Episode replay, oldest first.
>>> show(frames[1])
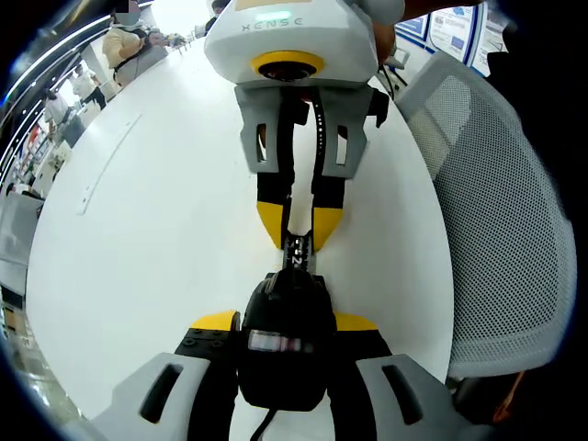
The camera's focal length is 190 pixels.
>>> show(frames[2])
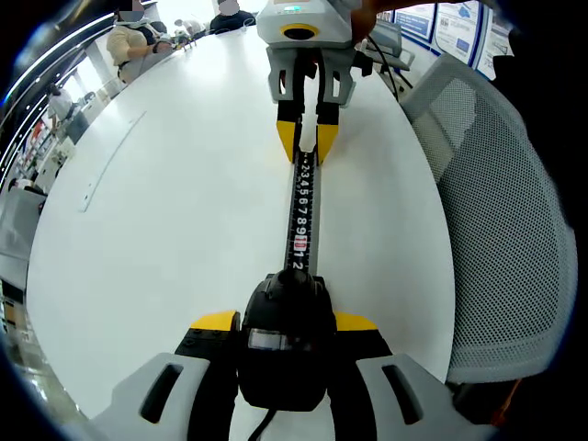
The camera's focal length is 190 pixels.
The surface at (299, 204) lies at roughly 0.186 m from the camera.
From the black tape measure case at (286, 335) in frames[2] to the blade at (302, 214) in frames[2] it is 0.128 m.
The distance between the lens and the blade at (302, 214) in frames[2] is 0.182 m.
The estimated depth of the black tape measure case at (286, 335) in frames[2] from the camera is 0.065 m.
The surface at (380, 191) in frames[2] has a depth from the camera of 0.196 m.
